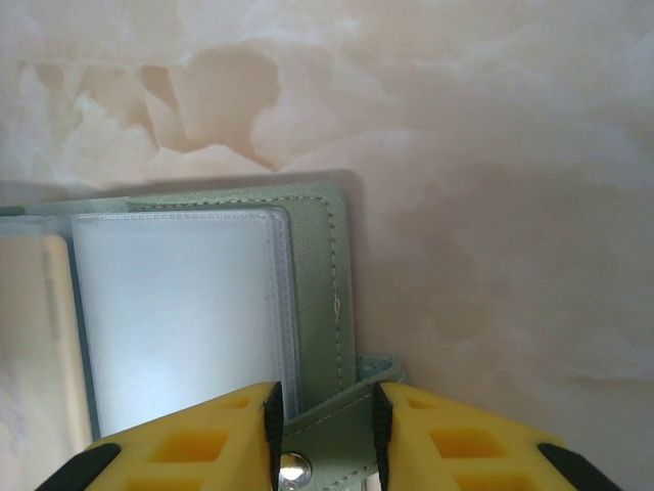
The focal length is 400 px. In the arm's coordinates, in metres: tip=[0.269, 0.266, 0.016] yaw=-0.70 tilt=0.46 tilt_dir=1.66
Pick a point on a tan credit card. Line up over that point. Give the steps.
Tan credit card: at (44, 409)
Where the gripper would land: (332, 397)
Offset right in the picture ≈ -0.090 m
Offset up in the picture ≈ -0.016 m
Picture right, in the arm's axes = (cos(yaw), sin(yaw)) = (cos(-0.70), sin(-0.70)) = (0.765, -0.644)
Picture up, in the arm's axes = (-sin(yaw), cos(yaw)) = (0.644, 0.765)
Move = offset right * picture right + offset up * picture up = -0.090 * (0.765, -0.644) + (-0.016) * (0.644, 0.765) = (-0.079, 0.046) m
Goal = tip + move = (0.269, 0.266) + (-0.079, 0.046) = (0.190, 0.312) m
Distance to move = sqrt((-0.079)^2 + 0.046^2) = 0.091 m
Already lined up (within 0.02 m)? 0.091 >= 0.02, so no
